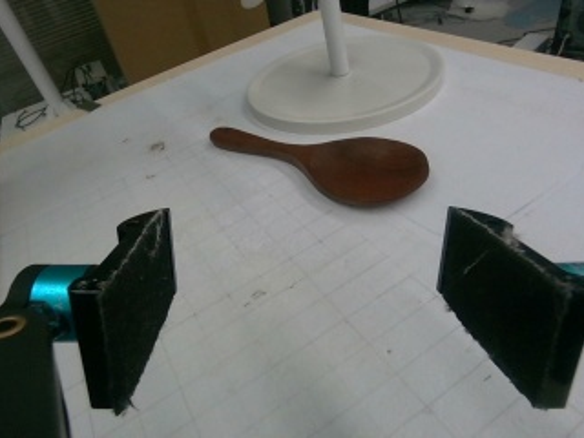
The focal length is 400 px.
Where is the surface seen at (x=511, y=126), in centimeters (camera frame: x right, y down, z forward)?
(17.6, -7.4, 32.9)

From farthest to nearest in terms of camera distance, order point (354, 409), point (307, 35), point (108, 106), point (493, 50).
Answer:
point (307, 35) > point (108, 106) > point (493, 50) > point (354, 409)

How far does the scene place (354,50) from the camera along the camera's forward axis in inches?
18.68

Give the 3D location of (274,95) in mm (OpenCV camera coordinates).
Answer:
(-19, -132, 426)

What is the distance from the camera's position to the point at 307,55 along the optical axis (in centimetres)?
49.2

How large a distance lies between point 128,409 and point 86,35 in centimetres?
266.4

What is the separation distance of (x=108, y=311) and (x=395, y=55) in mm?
445

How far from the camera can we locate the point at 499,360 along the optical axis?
3.17 inches

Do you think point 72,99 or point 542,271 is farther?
point 72,99

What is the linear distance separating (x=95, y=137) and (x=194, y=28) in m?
1.518

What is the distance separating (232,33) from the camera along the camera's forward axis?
185.0 cm

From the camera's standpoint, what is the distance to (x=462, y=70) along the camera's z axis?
16.35 inches

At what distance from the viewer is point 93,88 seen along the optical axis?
2.079m

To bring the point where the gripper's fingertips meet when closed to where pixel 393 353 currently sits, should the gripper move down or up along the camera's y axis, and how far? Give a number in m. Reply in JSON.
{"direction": "down", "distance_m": 0.062}

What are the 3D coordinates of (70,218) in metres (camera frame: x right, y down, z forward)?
(-0.200, -0.001, 0.344)

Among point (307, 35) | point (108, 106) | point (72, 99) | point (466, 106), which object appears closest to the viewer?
point (466, 106)

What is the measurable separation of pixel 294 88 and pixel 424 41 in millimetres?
198

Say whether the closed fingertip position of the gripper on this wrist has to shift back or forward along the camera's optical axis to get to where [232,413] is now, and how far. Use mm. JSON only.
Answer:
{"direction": "forward", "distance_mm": 81}

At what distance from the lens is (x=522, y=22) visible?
6.759 ft

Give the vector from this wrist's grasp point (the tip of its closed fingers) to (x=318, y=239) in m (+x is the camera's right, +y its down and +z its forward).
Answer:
(0.016, 0.008, 0.159)

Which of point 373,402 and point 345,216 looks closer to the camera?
point 373,402

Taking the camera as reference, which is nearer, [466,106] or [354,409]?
[354,409]

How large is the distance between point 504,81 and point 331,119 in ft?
0.557

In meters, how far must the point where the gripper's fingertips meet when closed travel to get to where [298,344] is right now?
0.121

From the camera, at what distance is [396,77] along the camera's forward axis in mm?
403

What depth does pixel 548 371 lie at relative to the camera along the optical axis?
0.069 m

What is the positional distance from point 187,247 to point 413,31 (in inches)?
17.30
